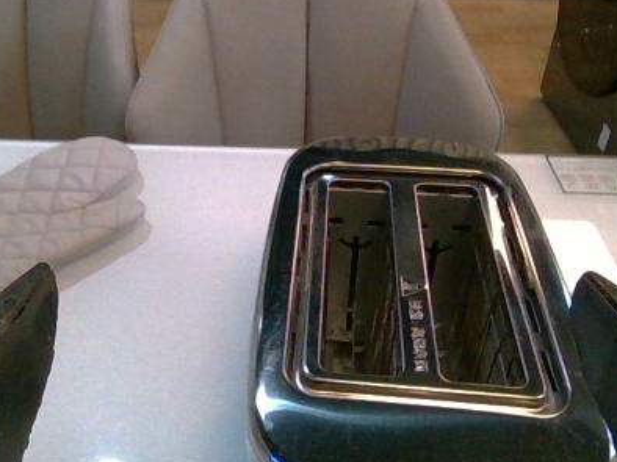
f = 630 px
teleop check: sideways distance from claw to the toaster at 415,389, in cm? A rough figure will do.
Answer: 6 cm right.
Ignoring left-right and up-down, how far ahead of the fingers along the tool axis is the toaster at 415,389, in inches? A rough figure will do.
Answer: Approx. 4 in.
